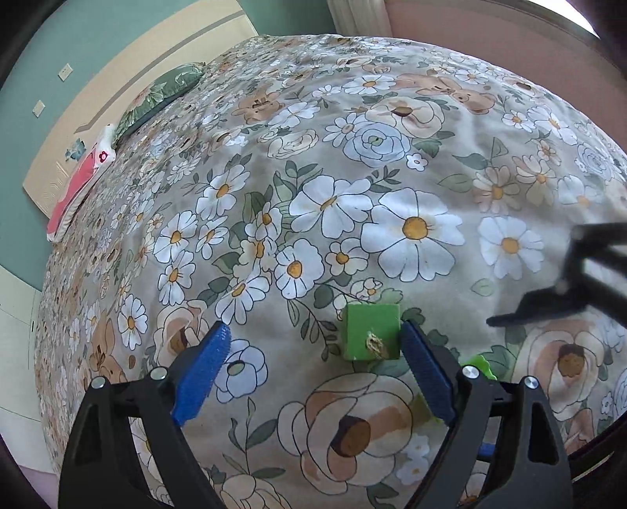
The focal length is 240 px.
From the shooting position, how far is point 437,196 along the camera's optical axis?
175 millimetres

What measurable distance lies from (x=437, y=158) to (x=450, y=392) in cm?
20.2

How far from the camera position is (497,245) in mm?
142

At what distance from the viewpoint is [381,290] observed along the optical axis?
0.156 metres

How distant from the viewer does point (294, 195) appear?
0.217 m

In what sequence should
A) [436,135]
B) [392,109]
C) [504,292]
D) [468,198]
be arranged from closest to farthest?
[504,292] → [468,198] → [436,135] → [392,109]

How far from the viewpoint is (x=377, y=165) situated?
0.677ft

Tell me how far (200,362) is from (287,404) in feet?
0.266

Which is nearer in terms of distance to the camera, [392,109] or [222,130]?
[392,109]

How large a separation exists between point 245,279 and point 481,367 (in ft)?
0.599

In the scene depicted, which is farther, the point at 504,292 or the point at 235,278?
the point at 235,278

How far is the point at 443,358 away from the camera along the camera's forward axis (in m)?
0.078

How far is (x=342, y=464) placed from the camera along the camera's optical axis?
10.9 cm

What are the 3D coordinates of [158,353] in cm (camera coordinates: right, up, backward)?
(-15.6, -9.2, -18.7)

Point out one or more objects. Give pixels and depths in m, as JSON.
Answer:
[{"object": "flowery bed", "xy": [392, 165], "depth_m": 0.202}, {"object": "green block", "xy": [370, 331], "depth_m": 0.117}]

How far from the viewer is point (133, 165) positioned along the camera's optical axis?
517 mm

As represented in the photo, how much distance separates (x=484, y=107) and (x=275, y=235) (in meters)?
0.304

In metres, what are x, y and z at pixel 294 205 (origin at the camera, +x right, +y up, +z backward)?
(-0.020, 0.049, -0.211)
